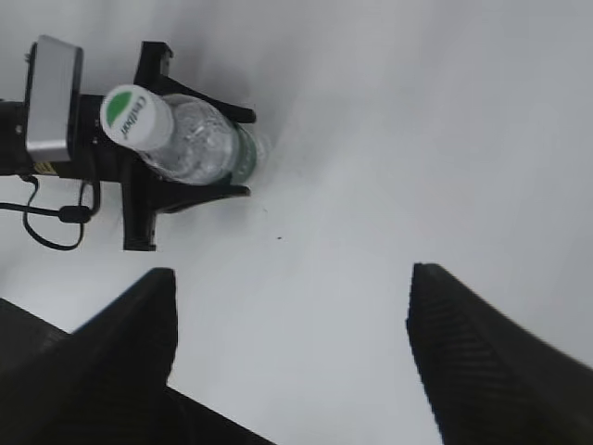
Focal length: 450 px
left or right to line up w/ the bottle @ [199, 143]?
Answer: left
how far do the fingers have to go forward to get to the bottle @ [199, 143]
Use millimeters. Just the number.
Answer: 191
